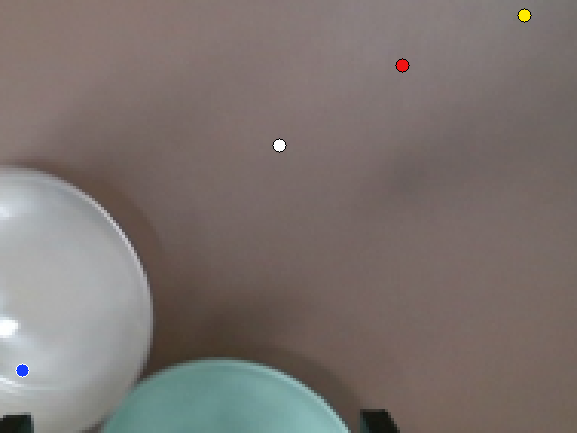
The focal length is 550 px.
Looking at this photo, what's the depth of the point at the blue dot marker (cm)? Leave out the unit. 40.6
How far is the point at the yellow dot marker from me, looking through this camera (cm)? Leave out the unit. 36.1
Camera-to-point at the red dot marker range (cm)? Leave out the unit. 36.9
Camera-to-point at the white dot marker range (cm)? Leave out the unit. 38.0
